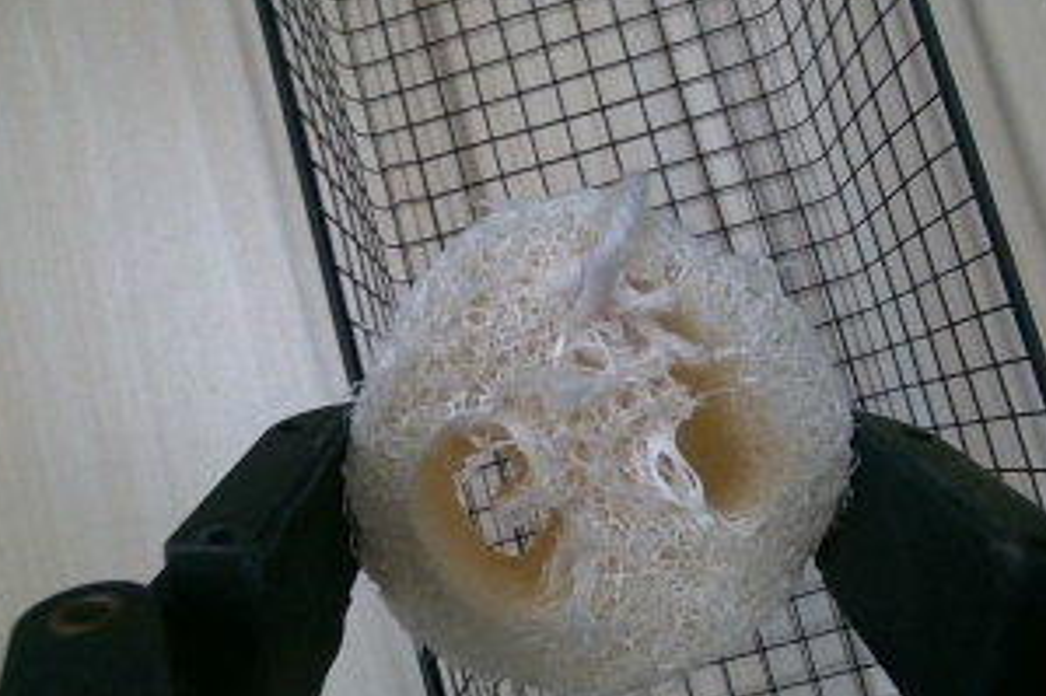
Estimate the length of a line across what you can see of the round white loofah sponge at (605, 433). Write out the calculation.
True span ≈ 5.3 cm
Endpoints: (466, 664), (714, 254)
Span in pixels = √((714 − 466)² + (664 − 254)²) = 479 px
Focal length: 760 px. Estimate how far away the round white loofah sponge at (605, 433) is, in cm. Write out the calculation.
Depth = focal length × true span ÷ span in pixels = 760 × 5.3 ÷ 479 = 8.4 cm
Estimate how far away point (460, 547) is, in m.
0.08
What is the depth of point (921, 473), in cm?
7.9
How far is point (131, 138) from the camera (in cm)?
26.6
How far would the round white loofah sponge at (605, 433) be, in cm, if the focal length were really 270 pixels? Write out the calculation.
Depth = focal length × true span ÷ span in pixels = 270 × 5.3 ÷ 479 = 3.0 cm
